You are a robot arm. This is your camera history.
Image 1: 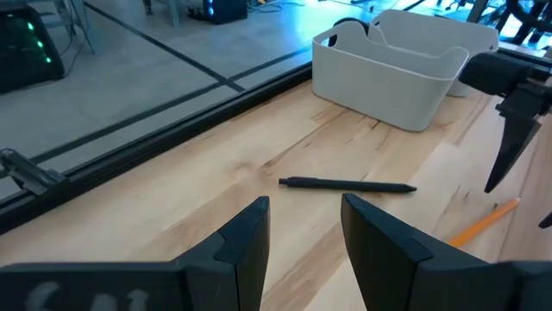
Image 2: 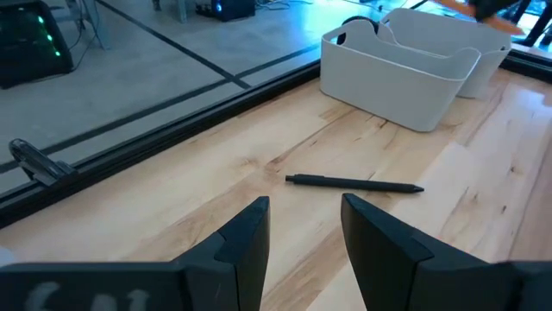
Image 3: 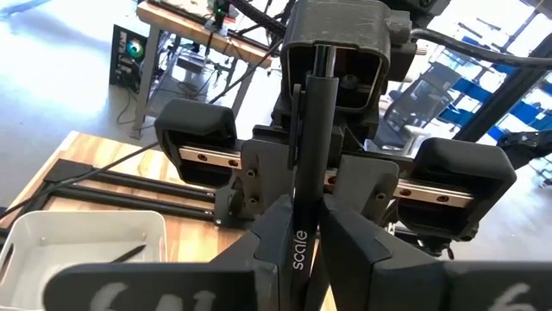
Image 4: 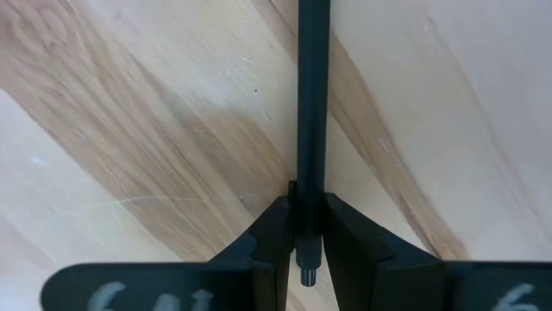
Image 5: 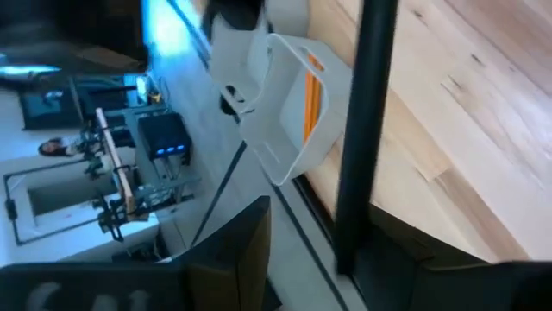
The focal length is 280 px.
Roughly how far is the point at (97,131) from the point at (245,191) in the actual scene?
214.2cm

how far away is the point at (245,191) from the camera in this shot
253.5cm

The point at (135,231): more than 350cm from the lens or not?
Yes

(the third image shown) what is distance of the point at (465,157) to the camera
13.4cm

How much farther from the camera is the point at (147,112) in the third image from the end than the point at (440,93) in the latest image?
157.4cm

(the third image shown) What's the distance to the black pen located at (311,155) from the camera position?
9.4cm

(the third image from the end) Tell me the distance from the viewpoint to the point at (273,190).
14.1cm

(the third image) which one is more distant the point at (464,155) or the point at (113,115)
The point at (113,115)

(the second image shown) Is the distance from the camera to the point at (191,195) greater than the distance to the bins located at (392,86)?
No

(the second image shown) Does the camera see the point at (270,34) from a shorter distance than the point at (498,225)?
No

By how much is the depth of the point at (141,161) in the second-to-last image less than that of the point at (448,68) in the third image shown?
333.2cm

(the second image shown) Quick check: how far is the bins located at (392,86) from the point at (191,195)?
27.5cm

